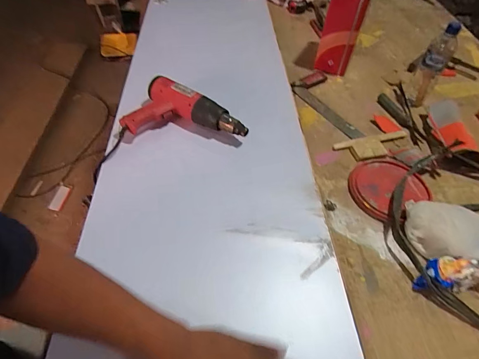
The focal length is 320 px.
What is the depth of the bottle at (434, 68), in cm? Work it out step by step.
Edges: (457, 21), (408, 100)
Actual size ≈ 25.4 cm
Apparent size = √((457 − 408)² + (100 − 21)²) = 93 px
Depth = focal length × actual size ÷ apparent size = 320 × 25.4 ÷ 93 = 87.4 cm
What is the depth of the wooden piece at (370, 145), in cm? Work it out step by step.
Edges: (332, 149), (407, 135)
Actual size ≈ 19.6 cm
Apparent size = √((407 − 332)² + (149 − 135)²) = 76 px
Depth = focal length × actual size ÷ apparent size = 320 × 19.6 ÷ 76 = 82.5 cm
